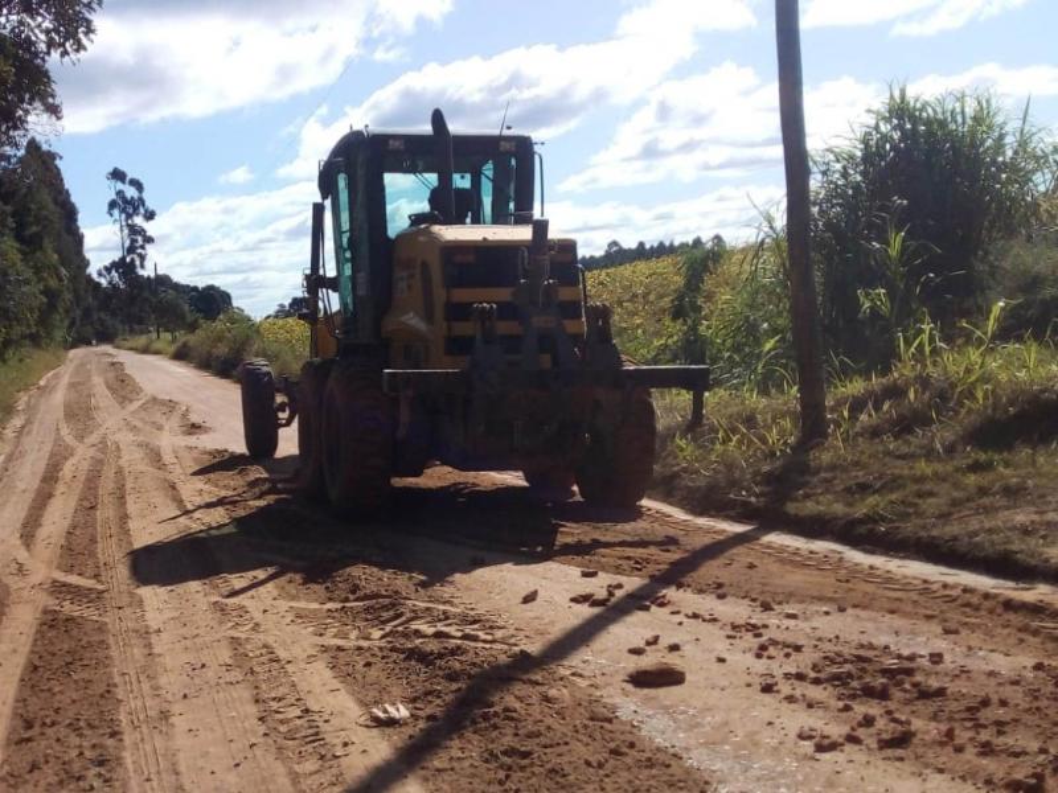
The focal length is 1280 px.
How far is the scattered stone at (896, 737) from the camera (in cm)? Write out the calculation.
Edge pixels: (877, 744), (915, 734)
Physical size ≈ 14.4 cm
Apparent size = sqrt((915 - 877)^2 + (744 - 734)^2) = 39 px
Depth = focal length * physical size / apparent size = 1280 * 14.4 / 39 = 472.6 cm
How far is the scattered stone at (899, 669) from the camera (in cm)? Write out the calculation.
Edge pixels: (878, 670), (915, 670)
Physical size ≈ 16.2 cm
Apparent size = 915 - 878 = 37 px
Depth = focal length * physical size / apparent size = 1280 * 16.2 / 37 = 560.4 cm
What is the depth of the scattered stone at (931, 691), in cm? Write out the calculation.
Edge pixels: (915, 691), (947, 691)
Physical size ≈ 13.2 cm
Apparent size = 947 - 915 = 32 px
Depth = focal length * physical size / apparent size = 1280 * 13.2 / 32 = 528.0 cm
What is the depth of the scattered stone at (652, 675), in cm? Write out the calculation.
Edge pixels: (626, 680), (684, 671)
Physical size ≈ 25.5 cm
Apparent size = sqrt((684 - 626)^2 + (680 - 671)^2) = 59 px
Depth = focal length * physical size / apparent size = 1280 * 25.5 / 59 = 553.2 cm
